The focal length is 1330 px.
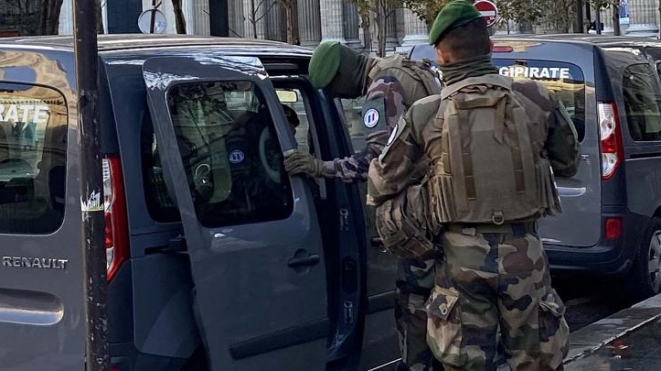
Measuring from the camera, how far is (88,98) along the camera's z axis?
3648 mm

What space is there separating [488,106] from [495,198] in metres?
0.30

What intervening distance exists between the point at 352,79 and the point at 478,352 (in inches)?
65.4

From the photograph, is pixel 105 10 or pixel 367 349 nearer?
pixel 367 349

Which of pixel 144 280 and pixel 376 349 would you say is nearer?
pixel 144 280

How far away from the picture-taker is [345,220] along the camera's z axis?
5.68 metres

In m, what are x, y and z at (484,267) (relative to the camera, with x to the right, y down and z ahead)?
(0.51, 0.27, 4.45)

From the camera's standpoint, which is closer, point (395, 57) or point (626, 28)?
point (395, 57)

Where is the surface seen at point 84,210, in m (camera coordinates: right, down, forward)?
(-0.69, 0.07, 3.69)

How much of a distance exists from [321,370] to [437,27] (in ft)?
5.39

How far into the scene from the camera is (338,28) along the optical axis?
6749 centimetres

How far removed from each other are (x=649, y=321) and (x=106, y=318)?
5124 millimetres

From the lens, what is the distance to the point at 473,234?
449 cm

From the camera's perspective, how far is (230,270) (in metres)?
4.95

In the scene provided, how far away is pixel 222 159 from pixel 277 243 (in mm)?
400

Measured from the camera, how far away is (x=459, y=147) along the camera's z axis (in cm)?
446

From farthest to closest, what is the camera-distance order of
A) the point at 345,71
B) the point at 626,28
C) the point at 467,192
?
the point at 626,28, the point at 345,71, the point at 467,192

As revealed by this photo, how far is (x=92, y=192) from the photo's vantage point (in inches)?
144

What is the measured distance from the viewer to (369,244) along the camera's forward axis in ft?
19.2

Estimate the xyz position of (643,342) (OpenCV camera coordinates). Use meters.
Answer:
(1.78, 0.89, 7.61)

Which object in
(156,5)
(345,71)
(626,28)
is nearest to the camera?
(345,71)

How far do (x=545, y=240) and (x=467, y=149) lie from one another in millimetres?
4829

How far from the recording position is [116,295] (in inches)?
179
